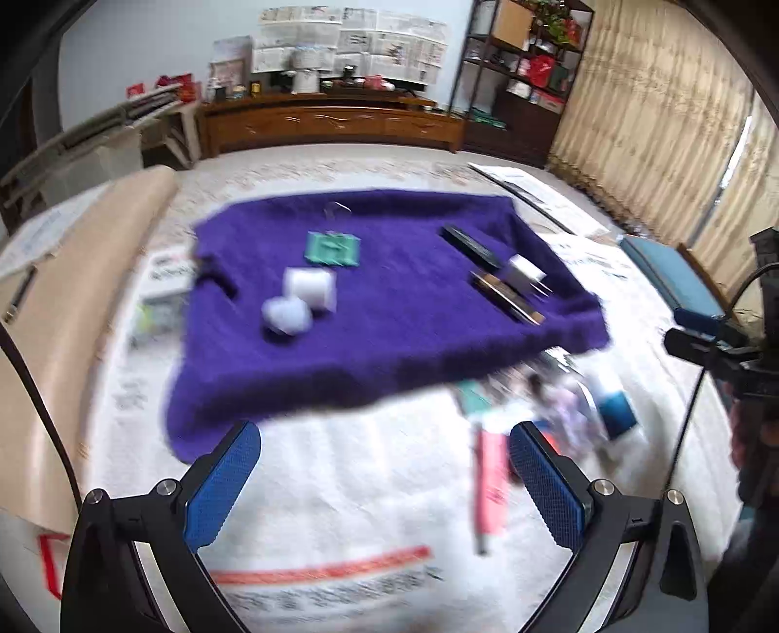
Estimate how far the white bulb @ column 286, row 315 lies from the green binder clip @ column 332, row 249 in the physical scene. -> 91 millimeters
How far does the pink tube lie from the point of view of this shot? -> 153 millimeters
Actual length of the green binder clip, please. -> 49 millimeters
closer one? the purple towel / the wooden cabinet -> the purple towel
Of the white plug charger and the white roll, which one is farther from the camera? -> the white plug charger
